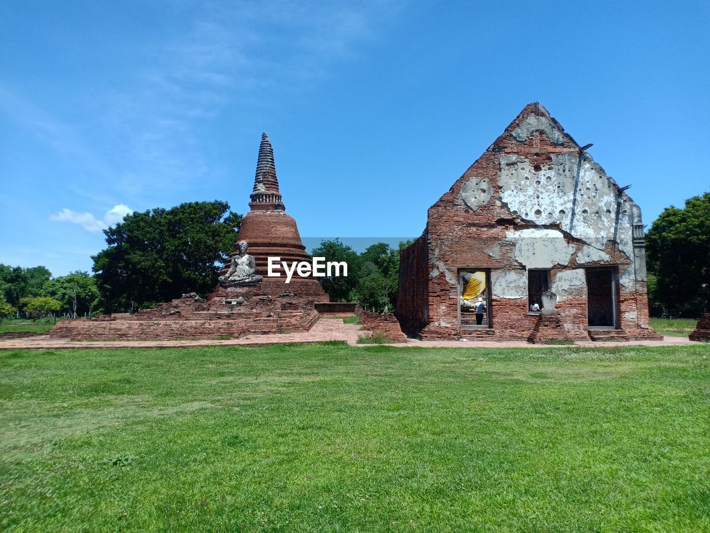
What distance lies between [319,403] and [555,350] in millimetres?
7424

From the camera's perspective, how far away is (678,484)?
322 centimetres

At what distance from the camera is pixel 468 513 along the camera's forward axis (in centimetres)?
289

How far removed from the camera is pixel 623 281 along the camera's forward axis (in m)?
14.3

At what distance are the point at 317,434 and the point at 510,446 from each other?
5.24ft

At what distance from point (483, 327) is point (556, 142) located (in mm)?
5775

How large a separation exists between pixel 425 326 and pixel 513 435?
32.9 feet

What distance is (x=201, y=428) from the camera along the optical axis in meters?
4.54

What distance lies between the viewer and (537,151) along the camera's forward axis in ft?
47.6

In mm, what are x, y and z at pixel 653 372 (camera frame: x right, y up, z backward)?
(4455, -1587, -7504)

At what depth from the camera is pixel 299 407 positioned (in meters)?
5.40

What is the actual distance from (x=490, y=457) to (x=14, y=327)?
26546 millimetres

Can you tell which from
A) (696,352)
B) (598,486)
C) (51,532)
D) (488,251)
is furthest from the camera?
(488,251)

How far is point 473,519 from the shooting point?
9.26 feet

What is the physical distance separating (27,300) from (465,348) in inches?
2026

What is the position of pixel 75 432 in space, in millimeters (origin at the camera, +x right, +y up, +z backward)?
(-2508, -1489, -4500)

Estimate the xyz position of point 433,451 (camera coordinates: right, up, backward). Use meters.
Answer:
(0.61, -1.43, -3.88)

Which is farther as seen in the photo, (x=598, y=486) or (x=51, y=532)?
(x=598, y=486)

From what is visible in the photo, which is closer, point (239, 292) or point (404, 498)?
point (404, 498)

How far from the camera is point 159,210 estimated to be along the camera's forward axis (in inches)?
1480

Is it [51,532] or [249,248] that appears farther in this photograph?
[249,248]

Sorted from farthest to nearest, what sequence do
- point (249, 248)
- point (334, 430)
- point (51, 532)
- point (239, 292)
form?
point (249, 248), point (239, 292), point (334, 430), point (51, 532)

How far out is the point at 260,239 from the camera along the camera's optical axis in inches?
1229
